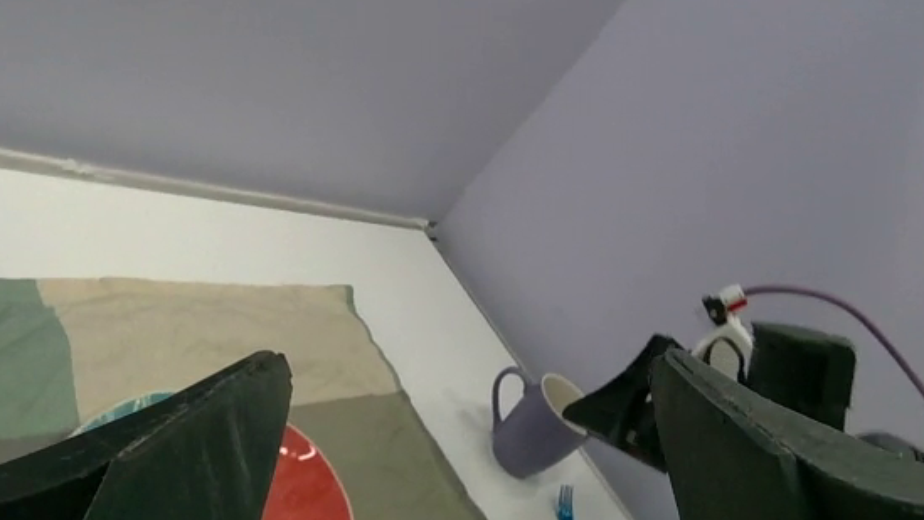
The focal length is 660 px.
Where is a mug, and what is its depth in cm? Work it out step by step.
Location: (534, 438)
Endpoints: (539, 382), (539, 472)
Size in the image = 472 - 382 = 90 px
Actual size ~ 10.2 cm
Depth = focal length * actual size / size in the image = 660 * 10.2 / 90 = 74.8 cm
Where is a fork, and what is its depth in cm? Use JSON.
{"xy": [564, 512], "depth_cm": 73.6}
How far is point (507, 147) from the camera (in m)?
1.01
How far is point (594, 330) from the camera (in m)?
0.92
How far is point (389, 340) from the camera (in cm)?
75.9
